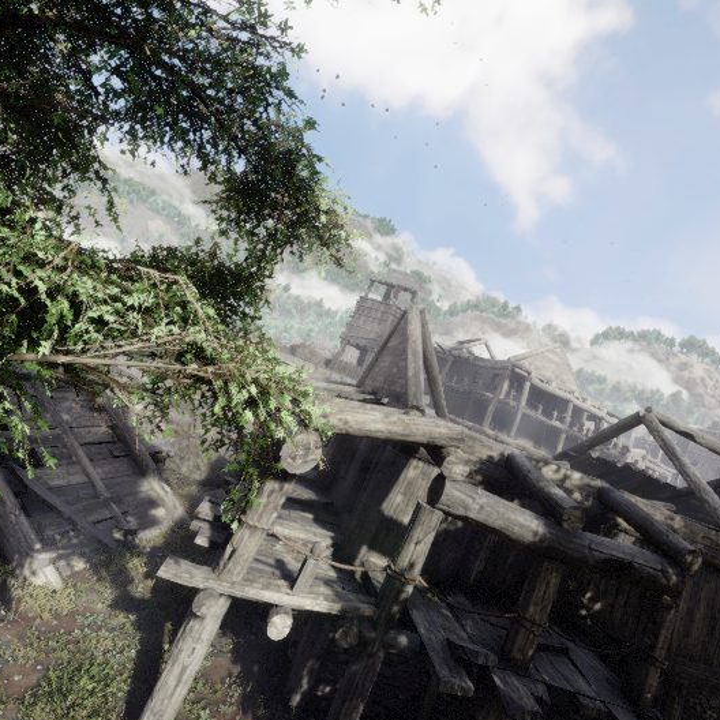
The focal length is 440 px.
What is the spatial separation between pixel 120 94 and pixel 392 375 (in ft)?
29.5

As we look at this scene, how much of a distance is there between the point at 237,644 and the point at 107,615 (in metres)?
2.62

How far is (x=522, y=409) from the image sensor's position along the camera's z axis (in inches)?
1160

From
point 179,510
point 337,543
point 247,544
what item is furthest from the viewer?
point 179,510

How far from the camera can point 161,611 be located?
31.9 feet

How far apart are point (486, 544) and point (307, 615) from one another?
3959mm

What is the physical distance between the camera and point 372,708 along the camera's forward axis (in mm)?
8422

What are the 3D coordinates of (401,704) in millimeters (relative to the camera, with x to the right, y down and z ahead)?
(830, 6644, 8569)

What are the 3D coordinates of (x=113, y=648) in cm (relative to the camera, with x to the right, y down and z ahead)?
(-445, 525, 830)

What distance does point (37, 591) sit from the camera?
30.1 feet

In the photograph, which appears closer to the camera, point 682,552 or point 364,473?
point 682,552

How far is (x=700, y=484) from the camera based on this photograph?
478 inches

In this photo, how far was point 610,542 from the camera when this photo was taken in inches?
283

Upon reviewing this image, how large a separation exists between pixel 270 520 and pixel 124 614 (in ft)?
17.4

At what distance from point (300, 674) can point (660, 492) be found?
17257 millimetres

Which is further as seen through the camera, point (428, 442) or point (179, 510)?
point (179, 510)

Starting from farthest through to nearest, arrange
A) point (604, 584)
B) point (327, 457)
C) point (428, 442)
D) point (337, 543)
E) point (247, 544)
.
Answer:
point (327, 457) → point (604, 584) → point (337, 543) → point (428, 442) → point (247, 544)

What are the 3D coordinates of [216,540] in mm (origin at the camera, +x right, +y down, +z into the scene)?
(-2423, 3079, 7638)

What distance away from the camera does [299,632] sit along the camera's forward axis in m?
9.38

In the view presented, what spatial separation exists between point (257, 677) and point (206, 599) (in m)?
4.04

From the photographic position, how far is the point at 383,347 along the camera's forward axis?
51.0 feet

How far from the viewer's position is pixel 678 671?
9.51m

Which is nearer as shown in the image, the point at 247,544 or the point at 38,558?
the point at 247,544
